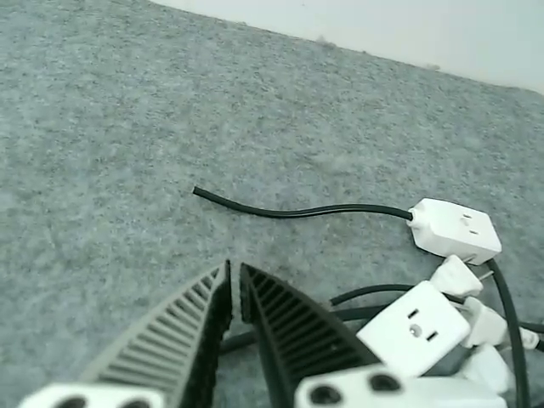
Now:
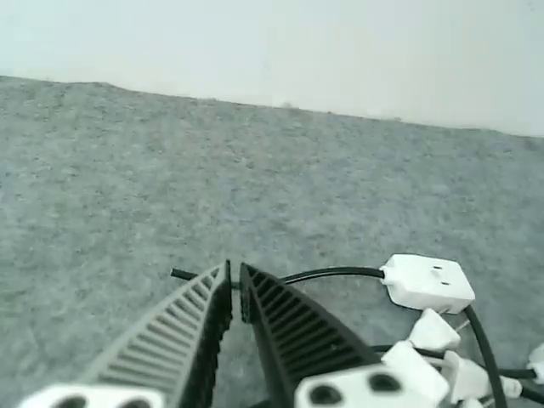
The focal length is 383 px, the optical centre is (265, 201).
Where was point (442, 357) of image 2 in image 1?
[462, 302]
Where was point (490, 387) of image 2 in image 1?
[507, 336]
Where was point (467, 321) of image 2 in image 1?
[490, 272]
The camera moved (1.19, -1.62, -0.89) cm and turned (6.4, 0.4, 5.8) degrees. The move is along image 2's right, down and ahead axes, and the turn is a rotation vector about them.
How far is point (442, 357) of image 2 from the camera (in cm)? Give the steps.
Same point in image 1: (462, 302)
Lens distortion: small
Corrected for the turn = (462, 302) rotated by (-6.4, -0.4, -5.8) degrees = (477, 327)
Parallax in x = 477 − 442 = 35 px
Pixels from centre = 477 − 265 = 212 px
Depth = (focal length × move right − pixels from centre × move ahead) / parallax = (383 × 1.19 − 212 × (-0.89)) / 35 = (455.77 − (-188.68)) / 35 = 644.45 / 35 = 18.4 cm
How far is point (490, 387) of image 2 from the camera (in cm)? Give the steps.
Same point in image 1: (507, 336)
Lens distortion: small
Corrected for the turn = (507, 336) rotated by (-6.4, -0.4, -5.8) degrees = (529, 359)
Parallax in x = 529 − 490 = 39 px
Pixels from centre = 529 − 265 = 264 px
Depth = (focal length × move right − pixels from centre × move ahead) / parallax = (383 × 1.19 − 264 × (-0.89)) / 39 = (455.77 − (-234.96)) / 39 = 690.73 / 39 = 17.7 cm
